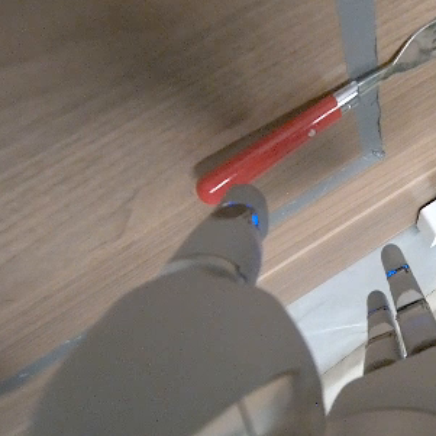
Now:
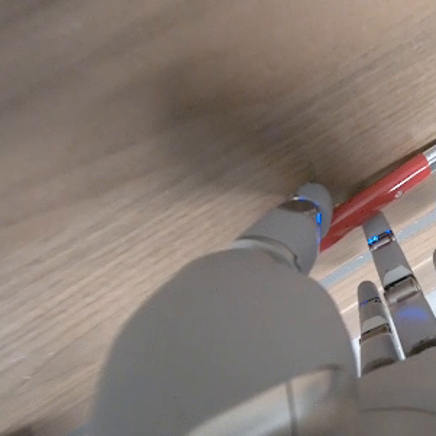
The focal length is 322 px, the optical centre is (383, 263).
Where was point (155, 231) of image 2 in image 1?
[63, 156]
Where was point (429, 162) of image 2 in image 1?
[339, 105]
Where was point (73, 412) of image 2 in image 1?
[1, 357]
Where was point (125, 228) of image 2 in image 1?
[29, 150]
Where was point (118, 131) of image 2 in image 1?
[5, 45]
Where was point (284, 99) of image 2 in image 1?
[177, 27]
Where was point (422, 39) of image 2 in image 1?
out of view
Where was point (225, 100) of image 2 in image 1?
[115, 23]
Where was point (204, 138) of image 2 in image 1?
[100, 60]
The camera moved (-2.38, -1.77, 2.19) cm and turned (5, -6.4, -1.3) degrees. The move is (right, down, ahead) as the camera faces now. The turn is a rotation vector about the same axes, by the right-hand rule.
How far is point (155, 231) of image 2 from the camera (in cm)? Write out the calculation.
In image 1: (63, 156)
Lens distortion: small, but non-square pixels can throw off triangulation
Estimated depth ≈ 11.3 cm
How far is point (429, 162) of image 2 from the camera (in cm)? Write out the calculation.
In image 1: (339, 105)
Lens distortion: small, but non-square pixels can throw off triangulation
Estimated depth ≈ 15.5 cm
